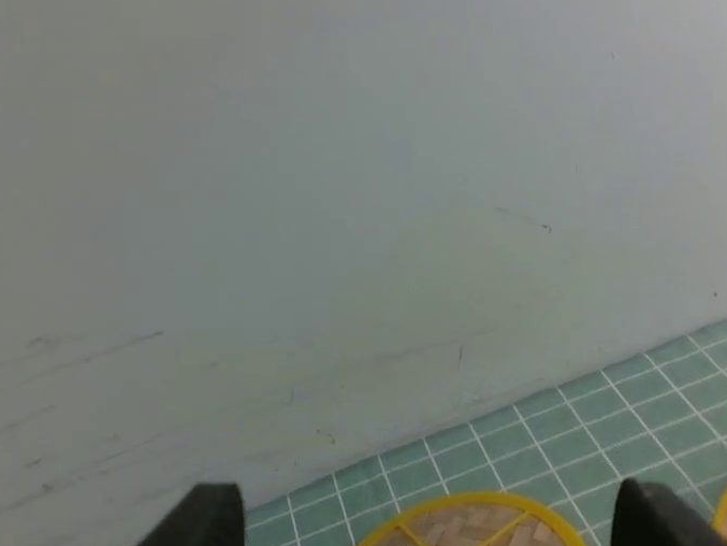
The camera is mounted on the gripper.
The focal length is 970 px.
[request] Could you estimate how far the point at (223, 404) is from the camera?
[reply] About 0.928 m from the camera.
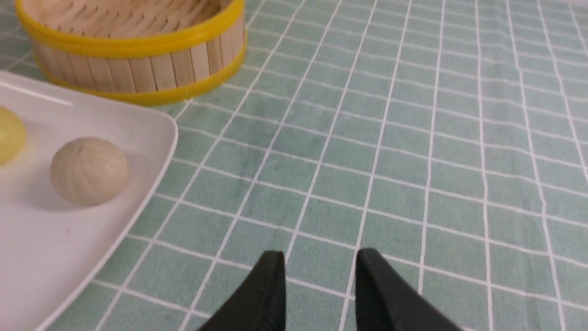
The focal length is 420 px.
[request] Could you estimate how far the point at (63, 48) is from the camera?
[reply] About 0.370 m from the camera.
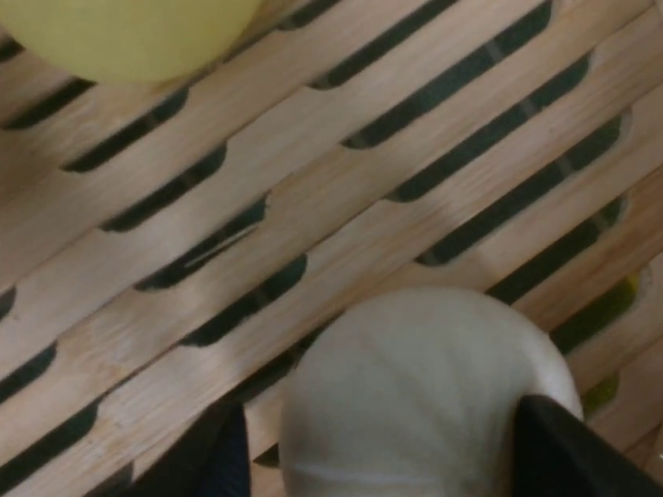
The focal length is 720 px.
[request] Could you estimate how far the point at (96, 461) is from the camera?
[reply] About 0.146 m from the camera.
